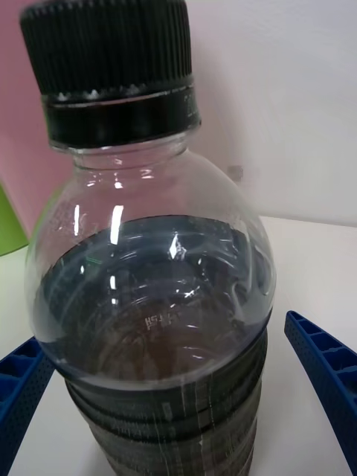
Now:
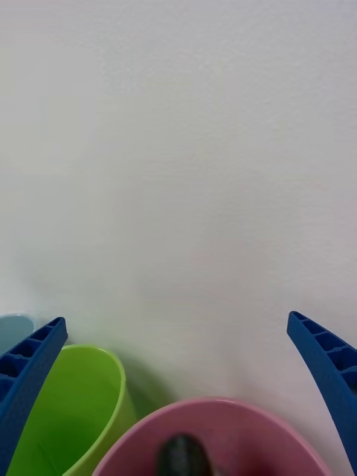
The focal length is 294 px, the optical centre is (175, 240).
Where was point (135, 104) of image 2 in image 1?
out of view
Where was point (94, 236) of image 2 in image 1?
out of view
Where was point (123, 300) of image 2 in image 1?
out of view
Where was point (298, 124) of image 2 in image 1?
out of view
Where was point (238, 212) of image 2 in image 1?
out of view
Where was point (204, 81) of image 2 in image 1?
out of view
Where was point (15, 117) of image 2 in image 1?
out of view
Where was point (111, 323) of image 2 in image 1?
out of view
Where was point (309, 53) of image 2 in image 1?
out of view
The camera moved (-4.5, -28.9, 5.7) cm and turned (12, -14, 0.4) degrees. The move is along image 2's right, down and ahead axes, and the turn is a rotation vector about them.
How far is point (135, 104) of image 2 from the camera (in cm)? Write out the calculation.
Match in image 1: out of view, so can't triangulate
Depth by eye ≈ 22.2 cm
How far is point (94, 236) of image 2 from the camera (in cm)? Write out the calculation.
Match in image 1: out of view, so can't triangulate
Depth by eye ≈ 30.2 cm
